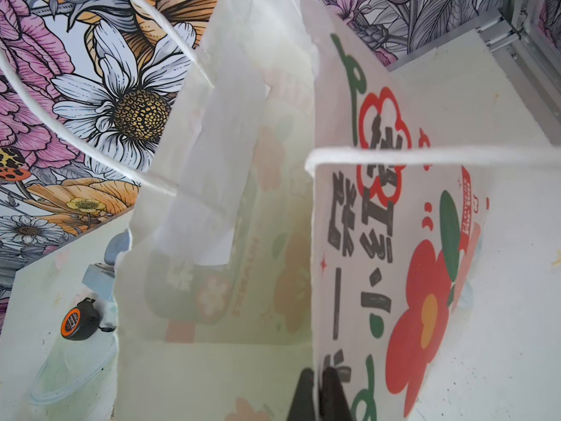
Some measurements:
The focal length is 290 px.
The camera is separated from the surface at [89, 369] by fifty-five centimetres.
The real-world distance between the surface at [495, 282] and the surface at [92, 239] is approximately seventy-six centimetres.
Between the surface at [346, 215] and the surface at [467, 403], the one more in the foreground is the surface at [346, 215].
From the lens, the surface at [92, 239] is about sixty-nine centimetres away.
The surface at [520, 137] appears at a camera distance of thirty centimetres.
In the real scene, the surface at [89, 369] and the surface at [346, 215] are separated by sixty-three centimetres, point to point.
